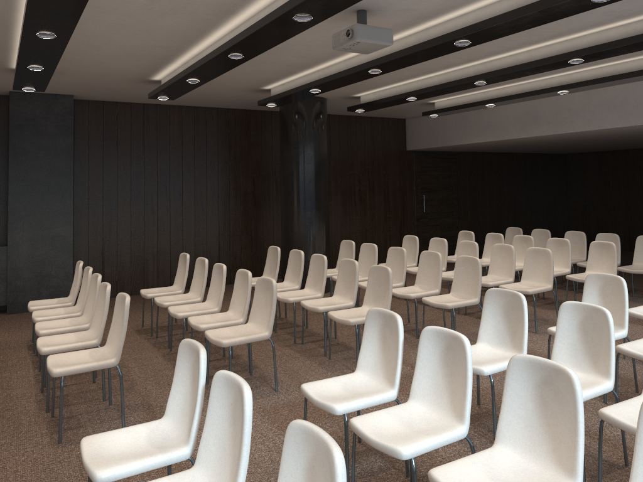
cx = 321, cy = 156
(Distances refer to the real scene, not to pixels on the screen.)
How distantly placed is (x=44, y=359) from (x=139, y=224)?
4356 mm

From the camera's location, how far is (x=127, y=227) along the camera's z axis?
352 inches

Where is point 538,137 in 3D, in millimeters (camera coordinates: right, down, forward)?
(3669, -320, 9306)

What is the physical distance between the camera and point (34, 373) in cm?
515

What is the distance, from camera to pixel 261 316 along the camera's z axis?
15.9ft

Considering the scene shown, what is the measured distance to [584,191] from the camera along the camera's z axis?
46.8 feet

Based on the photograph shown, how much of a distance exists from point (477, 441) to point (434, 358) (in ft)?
3.32

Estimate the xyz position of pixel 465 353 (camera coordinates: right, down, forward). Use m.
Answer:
(0.74, 1.01, 2.82)

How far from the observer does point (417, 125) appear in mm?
11713

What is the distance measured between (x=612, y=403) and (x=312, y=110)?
5.82m

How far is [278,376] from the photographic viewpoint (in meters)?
4.91

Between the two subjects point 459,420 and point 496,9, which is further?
point 496,9

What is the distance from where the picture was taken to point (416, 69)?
22.9ft

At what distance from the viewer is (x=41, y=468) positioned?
3.36 metres

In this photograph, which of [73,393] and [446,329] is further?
[73,393]

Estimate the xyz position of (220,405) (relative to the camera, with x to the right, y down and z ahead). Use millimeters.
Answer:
(-438, 1079, 2376)

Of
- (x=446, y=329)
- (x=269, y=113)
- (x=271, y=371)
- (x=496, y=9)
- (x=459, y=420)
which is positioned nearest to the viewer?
(x=459, y=420)

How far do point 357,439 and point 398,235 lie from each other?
27.0 ft

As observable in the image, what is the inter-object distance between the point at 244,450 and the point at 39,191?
7028 mm

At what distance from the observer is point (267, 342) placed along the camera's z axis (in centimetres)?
600

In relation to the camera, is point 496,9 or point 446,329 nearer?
point 446,329

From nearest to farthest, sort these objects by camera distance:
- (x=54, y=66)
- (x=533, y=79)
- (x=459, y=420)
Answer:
(x=459, y=420)
(x=54, y=66)
(x=533, y=79)

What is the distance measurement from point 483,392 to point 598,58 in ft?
11.3
